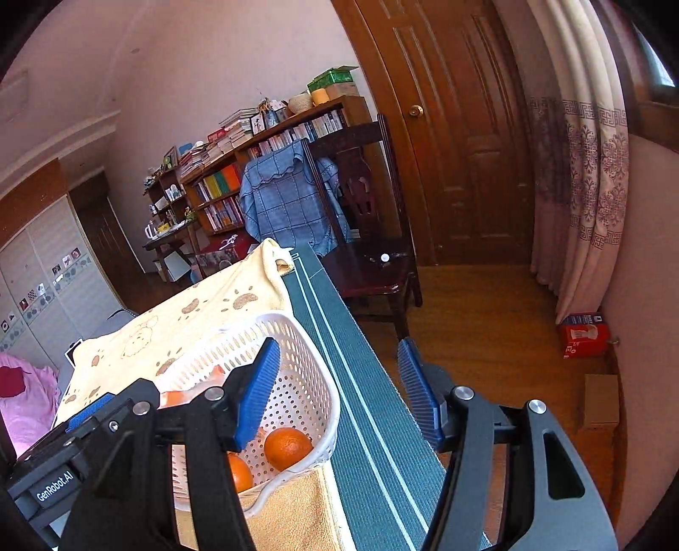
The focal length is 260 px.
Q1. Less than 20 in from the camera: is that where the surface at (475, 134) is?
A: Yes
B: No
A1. B

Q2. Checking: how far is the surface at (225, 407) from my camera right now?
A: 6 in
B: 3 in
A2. B

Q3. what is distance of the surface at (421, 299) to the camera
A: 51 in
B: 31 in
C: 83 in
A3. A

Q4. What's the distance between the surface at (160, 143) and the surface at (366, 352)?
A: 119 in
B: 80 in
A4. A

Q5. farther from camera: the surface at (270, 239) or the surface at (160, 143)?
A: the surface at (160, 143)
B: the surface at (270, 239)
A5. A

